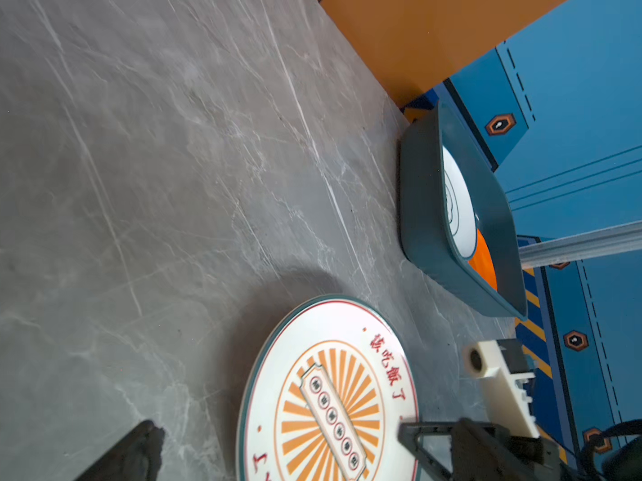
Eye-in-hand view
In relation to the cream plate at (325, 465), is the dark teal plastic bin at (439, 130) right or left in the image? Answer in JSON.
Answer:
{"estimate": "right"}
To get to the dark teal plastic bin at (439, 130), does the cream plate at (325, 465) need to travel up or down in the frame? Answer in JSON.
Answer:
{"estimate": "up"}
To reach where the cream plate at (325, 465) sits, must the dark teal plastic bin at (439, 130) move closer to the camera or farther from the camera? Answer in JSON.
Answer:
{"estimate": "closer"}
